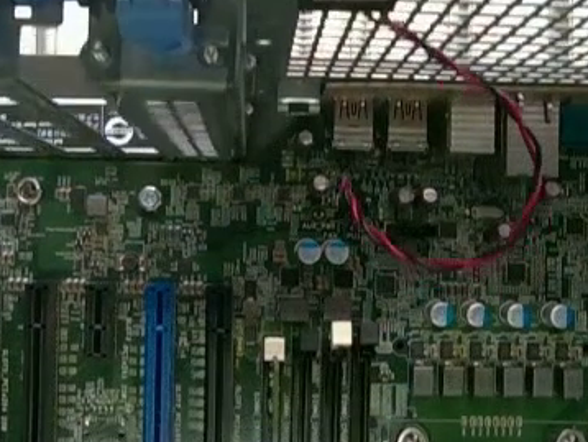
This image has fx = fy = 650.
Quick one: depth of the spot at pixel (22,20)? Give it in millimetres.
118

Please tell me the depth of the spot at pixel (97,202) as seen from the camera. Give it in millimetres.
222

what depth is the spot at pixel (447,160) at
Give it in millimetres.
232

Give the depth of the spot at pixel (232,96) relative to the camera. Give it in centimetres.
12.9

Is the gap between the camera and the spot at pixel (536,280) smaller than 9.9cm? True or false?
false

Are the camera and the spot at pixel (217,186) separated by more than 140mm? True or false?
true

